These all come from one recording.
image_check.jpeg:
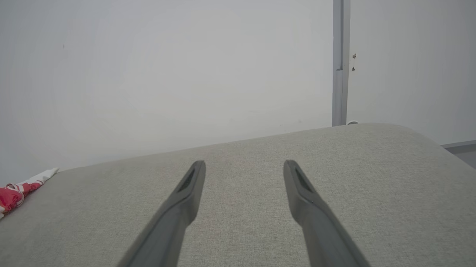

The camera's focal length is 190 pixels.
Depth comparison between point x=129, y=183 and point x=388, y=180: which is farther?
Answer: point x=129, y=183
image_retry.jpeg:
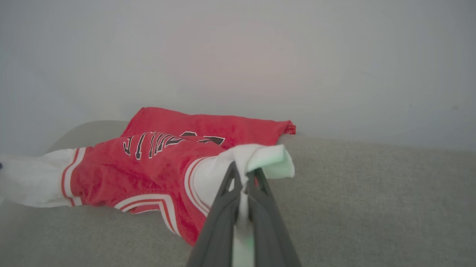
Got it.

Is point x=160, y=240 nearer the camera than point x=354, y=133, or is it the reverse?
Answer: point x=160, y=240
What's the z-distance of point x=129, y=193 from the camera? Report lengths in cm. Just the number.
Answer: 27.9
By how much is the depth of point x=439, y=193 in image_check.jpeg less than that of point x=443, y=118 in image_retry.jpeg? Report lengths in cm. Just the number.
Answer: 8.7
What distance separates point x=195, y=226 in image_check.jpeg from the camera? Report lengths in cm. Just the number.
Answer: 27.6
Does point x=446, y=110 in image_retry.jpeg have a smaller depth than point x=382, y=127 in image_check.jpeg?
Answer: yep
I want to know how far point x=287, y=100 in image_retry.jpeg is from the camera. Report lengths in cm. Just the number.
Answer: 39.6
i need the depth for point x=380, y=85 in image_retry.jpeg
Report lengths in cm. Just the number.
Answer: 31.9
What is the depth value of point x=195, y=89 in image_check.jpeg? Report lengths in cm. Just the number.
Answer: 58.6
